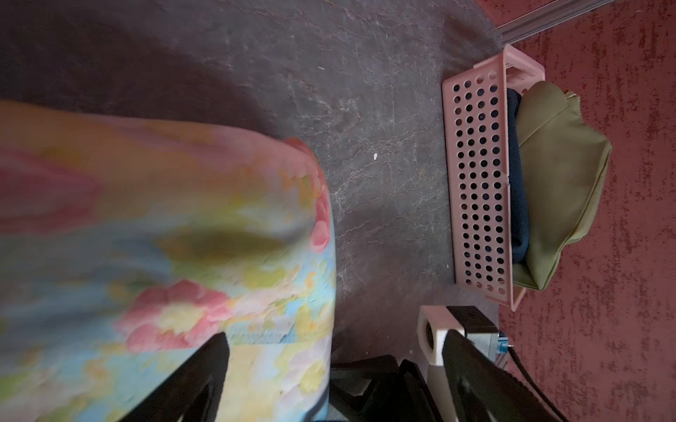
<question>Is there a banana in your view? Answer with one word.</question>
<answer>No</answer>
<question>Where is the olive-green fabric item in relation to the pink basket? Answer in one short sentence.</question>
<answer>The olive-green fabric item is in the pink basket, next to a dark blue one.</answer>
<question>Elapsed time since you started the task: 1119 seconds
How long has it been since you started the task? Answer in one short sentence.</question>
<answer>It has been 1119 seconds since you started the task.</answer>
<question>lateral offset of the spot at pixel 518,183 from the end effector's fingertips.</question>
<answer>0.237 m right.</answer>
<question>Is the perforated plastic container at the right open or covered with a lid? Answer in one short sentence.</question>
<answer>It is open, with no lid on it.</answer>
<question>How far off is the spot at pixel 518,183 from whoever took this picture?</question>
<answer>0.308 m.</answer>
